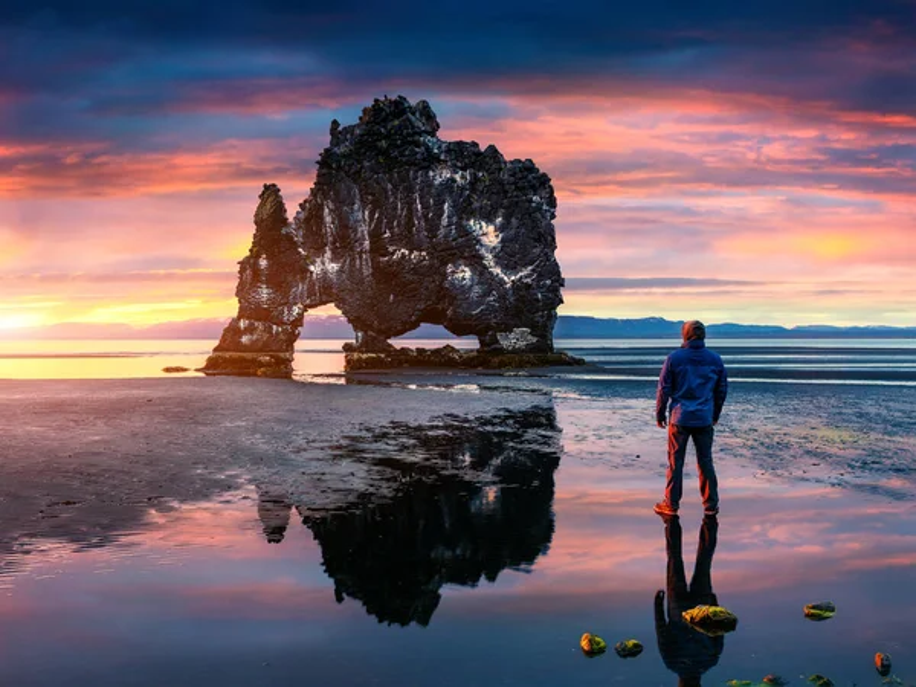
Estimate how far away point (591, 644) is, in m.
6.348
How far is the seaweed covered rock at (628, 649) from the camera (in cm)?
630.1
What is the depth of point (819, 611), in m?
7.164
